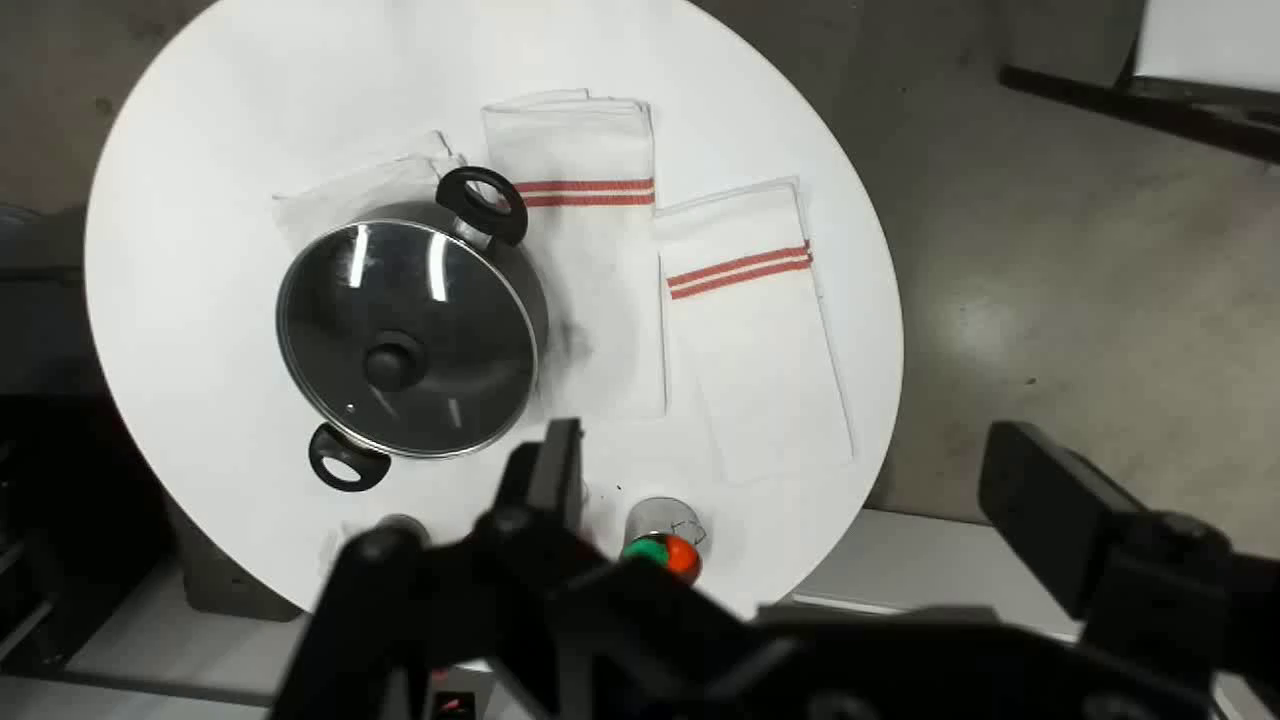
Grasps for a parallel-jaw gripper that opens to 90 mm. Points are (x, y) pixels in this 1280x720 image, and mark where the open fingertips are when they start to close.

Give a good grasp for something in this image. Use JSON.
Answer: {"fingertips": [[370, 325], [434, 381]]}

